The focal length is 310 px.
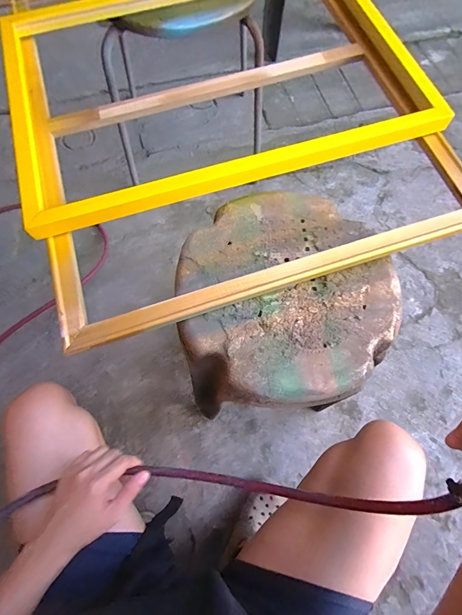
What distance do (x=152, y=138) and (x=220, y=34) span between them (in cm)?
44.7

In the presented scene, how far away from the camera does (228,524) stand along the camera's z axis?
0.683 metres

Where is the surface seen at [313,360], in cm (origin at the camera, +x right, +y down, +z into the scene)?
(10.5, 6.7, 39.4)

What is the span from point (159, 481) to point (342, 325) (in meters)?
0.584

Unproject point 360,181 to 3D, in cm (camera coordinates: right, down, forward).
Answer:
(44.0, -42.5, 106.0)

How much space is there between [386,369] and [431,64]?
1.247 m

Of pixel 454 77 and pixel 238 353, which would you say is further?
pixel 454 77

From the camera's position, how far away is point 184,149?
106.4 centimetres

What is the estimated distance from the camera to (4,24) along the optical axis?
54.6cm

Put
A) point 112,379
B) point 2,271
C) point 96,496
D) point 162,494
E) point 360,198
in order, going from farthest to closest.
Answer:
1. point 360,198
2. point 2,271
3. point 112,379
4. point 162,494
5. point 96,496

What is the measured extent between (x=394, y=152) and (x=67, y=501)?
129.9cm

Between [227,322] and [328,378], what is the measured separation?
14.4 cm

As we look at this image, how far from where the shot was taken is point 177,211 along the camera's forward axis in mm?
992

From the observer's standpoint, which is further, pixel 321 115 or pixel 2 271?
pixel 321 115

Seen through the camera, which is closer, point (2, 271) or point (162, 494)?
point (162, 494)

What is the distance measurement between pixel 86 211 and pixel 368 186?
95.2cm

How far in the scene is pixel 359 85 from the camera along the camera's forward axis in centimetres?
116.1

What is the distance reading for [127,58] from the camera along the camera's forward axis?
3.354ft

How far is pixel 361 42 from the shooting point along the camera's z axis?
56.0cm

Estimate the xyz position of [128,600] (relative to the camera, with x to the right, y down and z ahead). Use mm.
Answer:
(-118, 342, 365)

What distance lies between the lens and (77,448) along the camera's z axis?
1.647ft

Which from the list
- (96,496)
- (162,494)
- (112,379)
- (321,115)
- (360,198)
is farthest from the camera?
(321,115)

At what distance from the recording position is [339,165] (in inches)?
42.21
